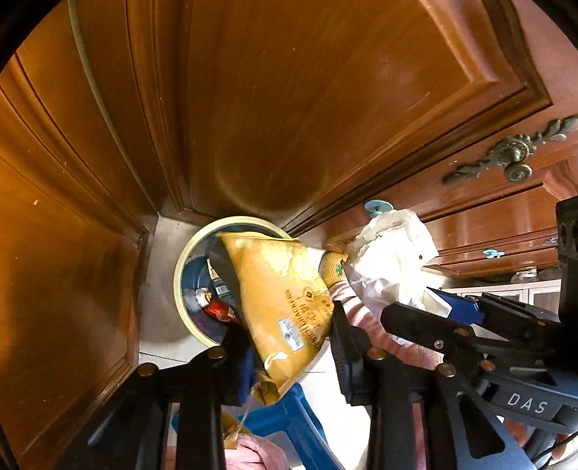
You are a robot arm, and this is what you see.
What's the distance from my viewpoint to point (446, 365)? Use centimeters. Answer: 6
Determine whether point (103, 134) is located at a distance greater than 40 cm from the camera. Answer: No
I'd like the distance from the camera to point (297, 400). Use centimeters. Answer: 48
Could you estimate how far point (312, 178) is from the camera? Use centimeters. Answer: 27
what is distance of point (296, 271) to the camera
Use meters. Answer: 0.11
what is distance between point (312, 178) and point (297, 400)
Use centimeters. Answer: 52
